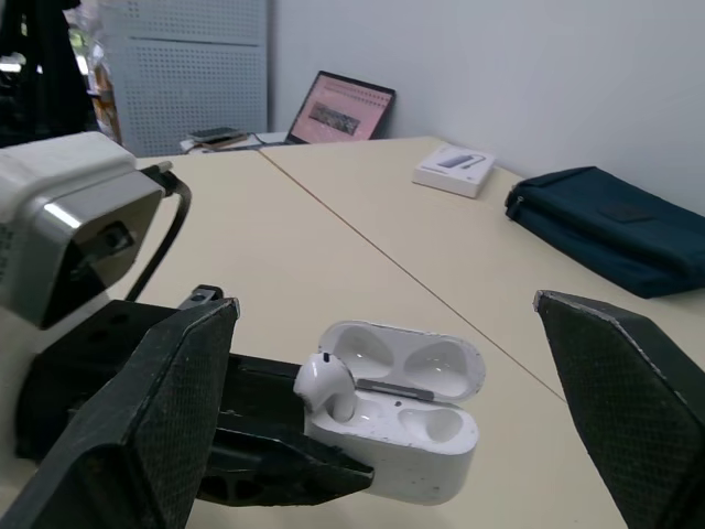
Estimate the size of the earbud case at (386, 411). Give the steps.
Physical size: about 5.1 cm
Edge pixels: (298, 397), (477, 427)
Apparent size = sqrt((477 - 298)^2 + (427 - 397)^2) = 181 px
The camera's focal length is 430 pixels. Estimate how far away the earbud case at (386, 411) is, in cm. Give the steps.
Depth = focal length * physical size / apparent size = 430 * 5.1 / 181 = 12.1 cm
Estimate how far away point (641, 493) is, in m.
0.07
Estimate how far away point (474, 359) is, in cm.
12.6
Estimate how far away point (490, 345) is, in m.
0.36
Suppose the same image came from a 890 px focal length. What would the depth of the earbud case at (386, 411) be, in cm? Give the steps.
Depth = focal length * physical size / apparent size = 890 * 5.1 / 181 = 25.1 cm
